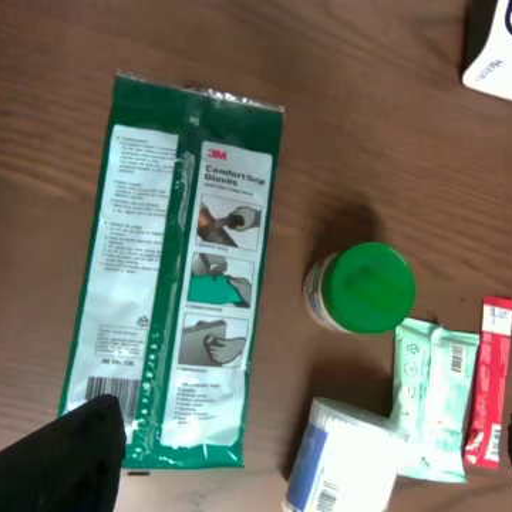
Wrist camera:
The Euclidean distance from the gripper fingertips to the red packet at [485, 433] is 38.2 cm.
